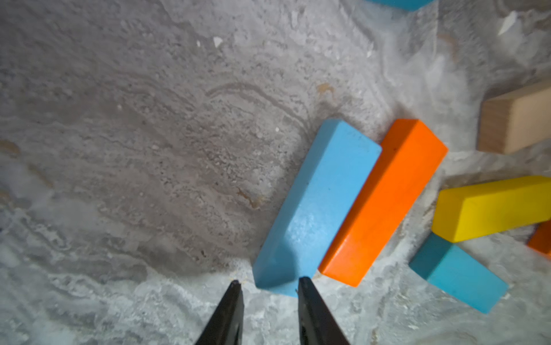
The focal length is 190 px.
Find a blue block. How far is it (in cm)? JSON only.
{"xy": [343, 153], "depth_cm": 8.6}
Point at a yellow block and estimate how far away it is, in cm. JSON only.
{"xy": [485, 209], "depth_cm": 12.1}
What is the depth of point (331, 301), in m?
0.131
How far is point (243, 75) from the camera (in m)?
0.083
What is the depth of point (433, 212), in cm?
13.2
